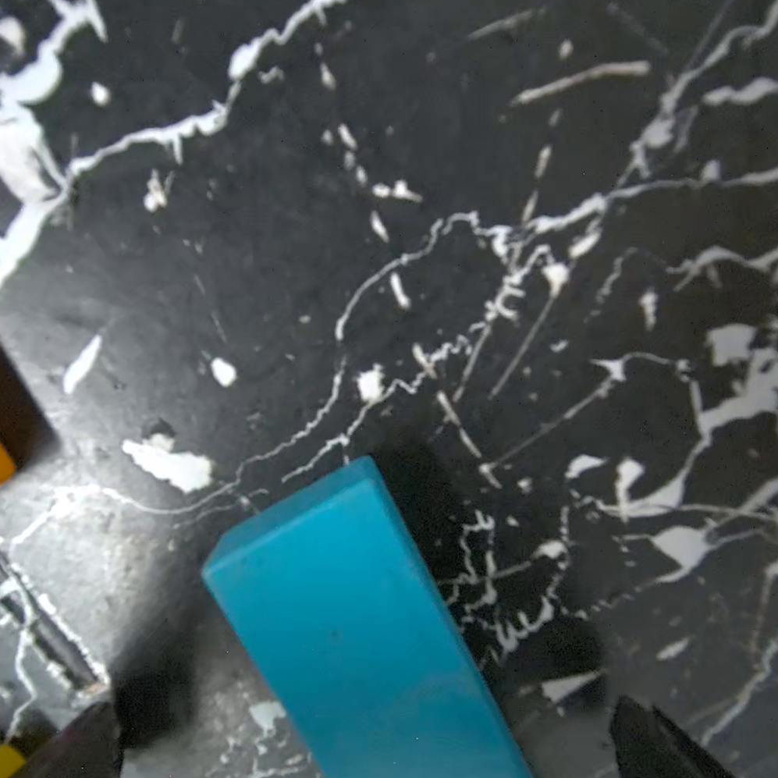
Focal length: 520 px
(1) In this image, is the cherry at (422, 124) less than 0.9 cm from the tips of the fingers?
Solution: I can't answer that: there isn't a cherry in the photo.
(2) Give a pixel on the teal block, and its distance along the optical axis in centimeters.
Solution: (373, 671), 8.1 cm
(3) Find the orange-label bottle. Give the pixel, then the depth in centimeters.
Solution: There isn't an orange-label bottle in this view.
